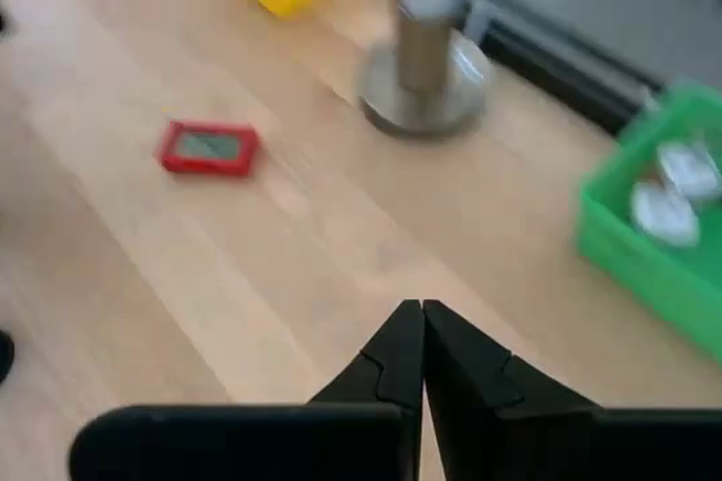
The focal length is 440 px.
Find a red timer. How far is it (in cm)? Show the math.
Location: (205, 147)
Edges: (161, 146), (256, 151)
Size in the image = √((256 - 161)² + (151 - 146)²) = 95 px
Physical size ≈ 6.6 cm
Depth = focal length × physical size / size in the image = 440 × 6.6 / 95 = 30.6 cm
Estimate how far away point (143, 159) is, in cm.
31.4
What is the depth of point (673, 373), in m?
0.232
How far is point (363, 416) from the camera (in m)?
0.035
